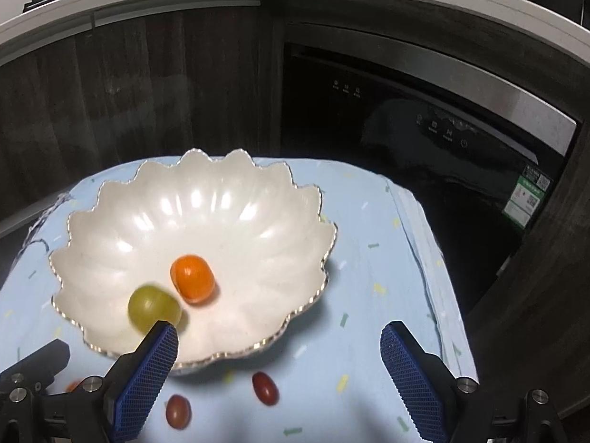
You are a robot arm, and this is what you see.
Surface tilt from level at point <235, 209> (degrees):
38
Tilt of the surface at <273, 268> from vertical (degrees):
73
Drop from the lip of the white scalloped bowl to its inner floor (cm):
6.1
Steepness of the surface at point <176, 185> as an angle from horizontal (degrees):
46
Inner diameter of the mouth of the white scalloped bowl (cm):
26.9
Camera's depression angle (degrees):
41
